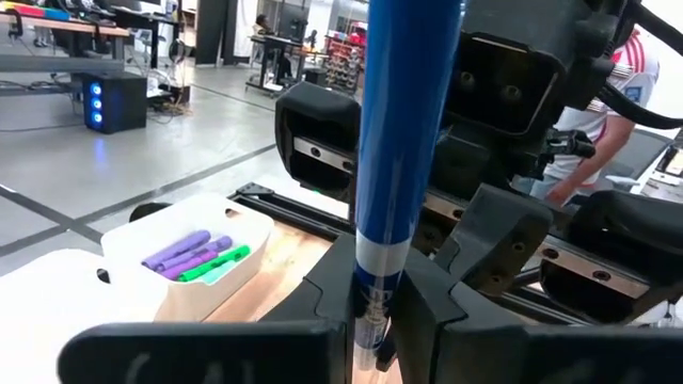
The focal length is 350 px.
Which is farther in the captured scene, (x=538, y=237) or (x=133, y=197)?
(x=133, y=197)

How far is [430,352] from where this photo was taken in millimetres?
68

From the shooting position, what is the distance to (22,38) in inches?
109.85

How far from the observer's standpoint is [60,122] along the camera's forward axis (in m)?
2.892

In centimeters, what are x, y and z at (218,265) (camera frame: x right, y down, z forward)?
(-18.2, 10.1, 49.8)

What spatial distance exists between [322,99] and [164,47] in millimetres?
4616

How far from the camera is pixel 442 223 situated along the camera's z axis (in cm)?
17.1

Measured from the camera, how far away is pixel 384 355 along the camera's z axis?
10.8cm

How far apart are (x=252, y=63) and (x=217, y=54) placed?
21.03 inches

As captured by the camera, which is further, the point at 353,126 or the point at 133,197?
the point at 133,197

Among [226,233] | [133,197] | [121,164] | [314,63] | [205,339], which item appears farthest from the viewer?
[314,63]

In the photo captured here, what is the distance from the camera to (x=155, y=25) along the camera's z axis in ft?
11.755

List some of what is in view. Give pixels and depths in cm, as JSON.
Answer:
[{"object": "blue marker", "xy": [407, 128], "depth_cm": 5.2}]

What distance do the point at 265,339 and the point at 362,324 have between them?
6.0 cm

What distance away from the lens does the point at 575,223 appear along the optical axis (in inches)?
5.73

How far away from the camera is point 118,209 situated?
2.004m

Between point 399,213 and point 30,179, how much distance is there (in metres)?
2.744

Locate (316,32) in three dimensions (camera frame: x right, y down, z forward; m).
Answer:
(-0.382, -2.264, 4.788)
